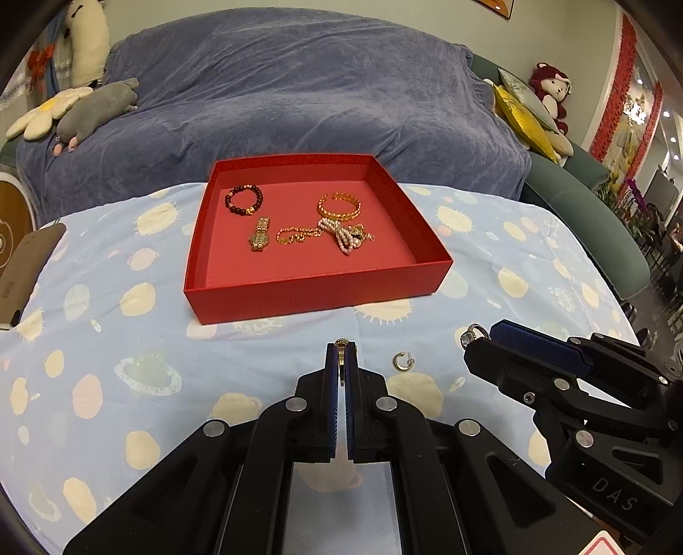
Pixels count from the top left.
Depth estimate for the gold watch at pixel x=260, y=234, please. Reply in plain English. The gold watch at pixel x=260, y=234 has a depth from the camera of 11.3 inches.
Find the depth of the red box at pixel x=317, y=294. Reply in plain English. Judging by eye, the red box at pixel x=317, y=294 is 8.7 inches from the camera.
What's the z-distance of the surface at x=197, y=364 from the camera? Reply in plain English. The surface at x=197, y=364 sits 7.4 inches from the camera.
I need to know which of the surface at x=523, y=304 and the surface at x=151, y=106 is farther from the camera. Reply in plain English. Between the surface at x=151, y=106 and the surface at x=523, y=304, the one that lies farther from the camera is the surface at x=151, y=106.
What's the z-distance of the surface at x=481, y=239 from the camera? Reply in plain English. Looking through the camera, the surface at x=481, y=239 is about 14.4 inches away.
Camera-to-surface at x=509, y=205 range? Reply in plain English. Seen from the camera, the surface at x=509, y=205 lies at a depth of 18.7 inches.
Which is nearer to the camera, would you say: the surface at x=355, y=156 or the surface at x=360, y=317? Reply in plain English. Comparing the surface at x=355, y=156 with the surface at x=360, y=317, the nearer to the camera is the surface at x=360, y=317.
